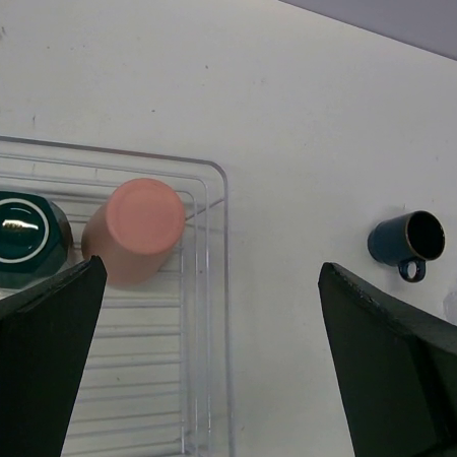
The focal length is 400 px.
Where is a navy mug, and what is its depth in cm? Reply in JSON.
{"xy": [407, 240], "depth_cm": 47.8}
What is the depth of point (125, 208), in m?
0.295
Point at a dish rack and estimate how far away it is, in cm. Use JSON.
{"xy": [154, 401], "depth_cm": 41.4}
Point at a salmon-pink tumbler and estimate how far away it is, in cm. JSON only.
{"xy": [134, 230], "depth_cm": 29.4}
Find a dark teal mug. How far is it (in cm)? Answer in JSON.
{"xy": [15, 240], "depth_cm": 27.9}
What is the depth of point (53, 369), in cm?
10.7
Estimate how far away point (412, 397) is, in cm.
7.6
